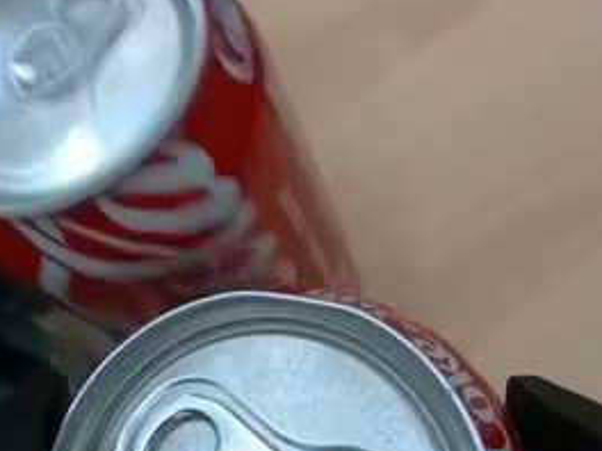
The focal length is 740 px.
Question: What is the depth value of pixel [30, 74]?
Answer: around 120 millimeters

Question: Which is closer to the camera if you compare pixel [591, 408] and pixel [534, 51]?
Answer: pixel [591, 408]

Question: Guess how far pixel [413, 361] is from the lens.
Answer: around 94 millimeters

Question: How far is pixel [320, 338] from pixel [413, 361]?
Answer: around 12 millimeters

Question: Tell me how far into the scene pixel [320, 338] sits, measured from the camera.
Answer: around 96 millimeters

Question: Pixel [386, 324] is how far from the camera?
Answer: around 95 millimeters

